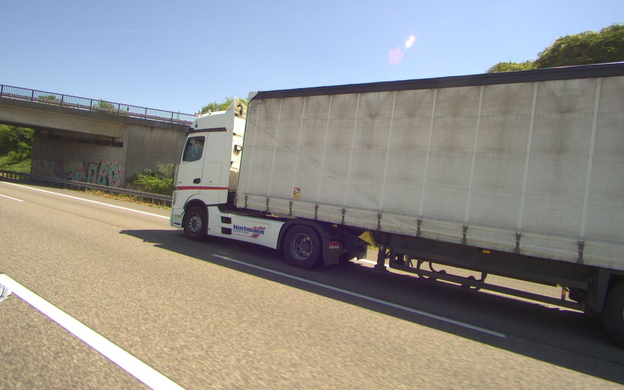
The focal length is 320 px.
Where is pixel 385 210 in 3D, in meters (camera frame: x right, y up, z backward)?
(1.42, -0.13, -6.35)

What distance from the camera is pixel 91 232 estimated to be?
8587 mm

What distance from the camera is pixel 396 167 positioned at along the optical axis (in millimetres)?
6303

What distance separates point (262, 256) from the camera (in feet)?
26.9

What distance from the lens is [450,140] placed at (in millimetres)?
5861

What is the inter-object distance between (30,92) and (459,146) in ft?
116

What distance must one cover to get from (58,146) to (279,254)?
39674 millimetres

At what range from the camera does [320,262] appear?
7017 millimetres

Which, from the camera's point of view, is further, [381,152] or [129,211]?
[129,211]

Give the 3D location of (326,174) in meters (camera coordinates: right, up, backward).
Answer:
(0.29, 0.63, -7.09)

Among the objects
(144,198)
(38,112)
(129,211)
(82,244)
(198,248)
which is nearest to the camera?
(82,244)

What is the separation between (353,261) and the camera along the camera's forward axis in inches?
264

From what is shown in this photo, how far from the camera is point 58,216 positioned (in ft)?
35.1

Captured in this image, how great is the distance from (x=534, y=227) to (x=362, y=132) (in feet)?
11.4

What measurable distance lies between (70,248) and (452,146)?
768 centimetres

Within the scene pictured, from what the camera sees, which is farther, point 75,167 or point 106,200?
point 75,167

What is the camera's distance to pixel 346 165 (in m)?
6.84

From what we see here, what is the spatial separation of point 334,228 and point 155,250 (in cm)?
413

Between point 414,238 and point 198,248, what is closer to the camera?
point 414,238

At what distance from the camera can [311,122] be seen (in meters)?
7.40

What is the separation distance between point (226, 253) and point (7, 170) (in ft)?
160

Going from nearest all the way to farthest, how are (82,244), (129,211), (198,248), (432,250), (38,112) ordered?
(432,250) < (82,244) < (198,248) < (129,211) < (38,112)

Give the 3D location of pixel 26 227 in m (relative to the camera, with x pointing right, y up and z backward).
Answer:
(-7.27, -0.58, -8.12)
